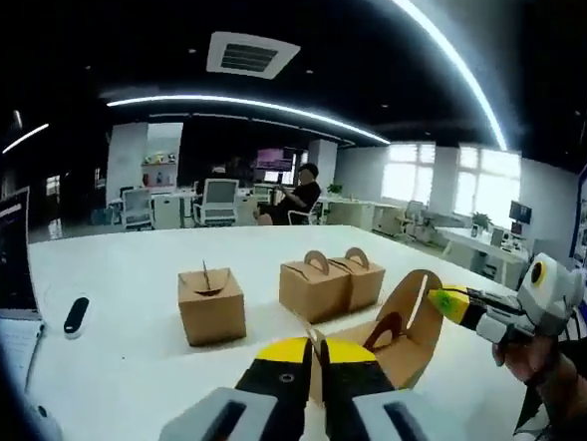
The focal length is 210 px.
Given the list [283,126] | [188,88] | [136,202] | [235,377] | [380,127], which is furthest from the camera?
[283,126]

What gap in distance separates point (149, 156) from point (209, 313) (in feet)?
12.854

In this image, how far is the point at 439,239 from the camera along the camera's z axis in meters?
3.705

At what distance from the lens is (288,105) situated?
3669 millimetres

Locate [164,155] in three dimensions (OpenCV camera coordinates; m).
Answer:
(-2.326, -1.225, 3.161)

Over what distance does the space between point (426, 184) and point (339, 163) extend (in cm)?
295.4

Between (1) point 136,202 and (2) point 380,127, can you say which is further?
(2) point 380,127

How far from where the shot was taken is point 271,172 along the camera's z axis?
10.816ft

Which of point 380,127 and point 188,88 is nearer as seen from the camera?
point 188,88

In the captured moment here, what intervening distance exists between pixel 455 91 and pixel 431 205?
287.6 cm

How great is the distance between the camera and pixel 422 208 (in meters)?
4.020

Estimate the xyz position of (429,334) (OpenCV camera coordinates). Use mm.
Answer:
(146, 121, 168)

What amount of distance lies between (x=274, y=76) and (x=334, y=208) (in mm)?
3152

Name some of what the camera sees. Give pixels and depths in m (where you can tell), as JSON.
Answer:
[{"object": "person", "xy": [296, 193], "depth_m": 2.680}, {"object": "open brown paper box", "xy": [399, 339]}, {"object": "white table", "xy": [126, 274]}, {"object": "laptop", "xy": [11, 259]}]

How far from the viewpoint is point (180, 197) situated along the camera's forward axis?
272.7 cm

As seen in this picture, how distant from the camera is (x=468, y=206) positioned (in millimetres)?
3292

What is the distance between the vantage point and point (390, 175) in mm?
5009

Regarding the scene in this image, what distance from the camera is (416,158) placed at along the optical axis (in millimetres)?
4381
